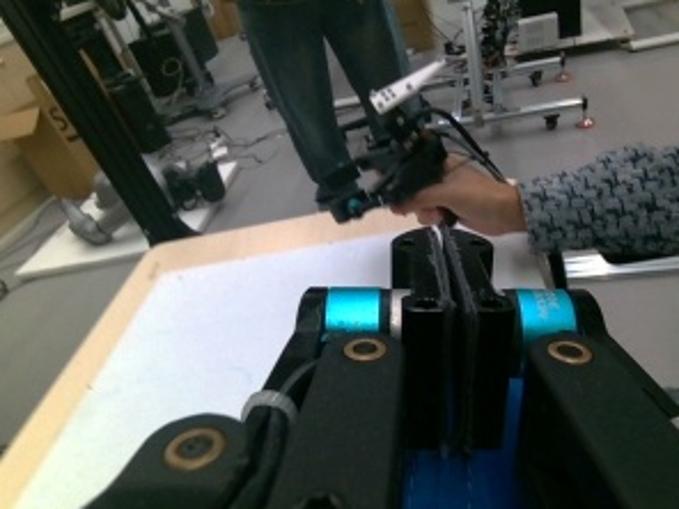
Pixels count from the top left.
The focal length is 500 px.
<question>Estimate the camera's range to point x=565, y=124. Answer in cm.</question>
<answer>roughly 195.1 cm</answer>
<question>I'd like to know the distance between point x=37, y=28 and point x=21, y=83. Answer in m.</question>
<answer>roughly 2.077 m</answer>
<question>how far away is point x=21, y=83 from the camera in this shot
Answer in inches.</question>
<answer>roughly 113.3 in</answer>
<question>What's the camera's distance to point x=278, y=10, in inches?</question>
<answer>roughly 52.3 in</answer>
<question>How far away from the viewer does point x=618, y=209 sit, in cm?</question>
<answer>roughly 44.8 cm</answer>
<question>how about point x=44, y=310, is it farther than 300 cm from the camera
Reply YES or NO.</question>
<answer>NO</answer>
